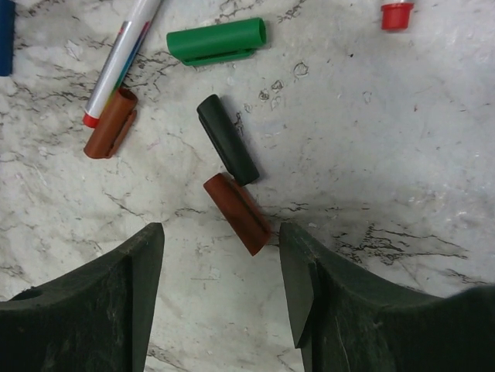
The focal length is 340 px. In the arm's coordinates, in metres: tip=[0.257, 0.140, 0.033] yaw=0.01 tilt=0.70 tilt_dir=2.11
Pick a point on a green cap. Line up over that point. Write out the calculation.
Green cap: at (220, 43)
Where the gripper would land: (232, 220)
Gap right in the image ~ -0.004 m
Gap up in the image ~ 0.078 m
Image right, in the arm's axes = (cos(yaw), sin(yaw)) = (cos(0.01), sin(0.01)) = (1.000, 0.010)
Image up, in the arm's axes = (-sin(yaw), cos(yaw)) = (-0.010, 1.000)
Move = gap right * image right + gap up * image up = -0.004 * (1.000, 0.010) + 0.078 * (-0.010, 1.000) = (-0.005, 0.078) m
Goal = tip + move = (0.257, 0.140) + (-0.005, 0.078) = (0.252, 0.218) m
Length of the move = sqrt((-0.005)**2 + 0.078**2) = 0.078 m
Lined up already (within 0.02 m)? 0.078 >= 0.02, so no
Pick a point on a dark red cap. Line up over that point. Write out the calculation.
Dark red cap: at (388, 26)
Where the gripper would land: (232, 220)
Gap right in the image ~ 0.059 m
Gap up in the image ~ 0.080 m
Image right, in the arm's axes = (cos(yaw), sin(yaw)) = (cos(0.01), sin(0.01)) = (1.000, 0.010)
Image up, in the arm's axes = (-sin(yaw), cos(yaw)) = (-0.010, 1.000)
Move = gap right * image right + gap up * image up = 0.059 * (1.000, 0.010) + 0.080 * (-0.010, 1.000) = (0.058, 0.081) m
Goal = tip + move = (0.257, 0.140) + (0.058, 0.081) = (0.315, 0.221) m
Length of the move = sqrt(0.058**2 + 0.081**2) = 0.100 m
Lined up already (within 0.02 m)? 0.100 >= 0.02, so no
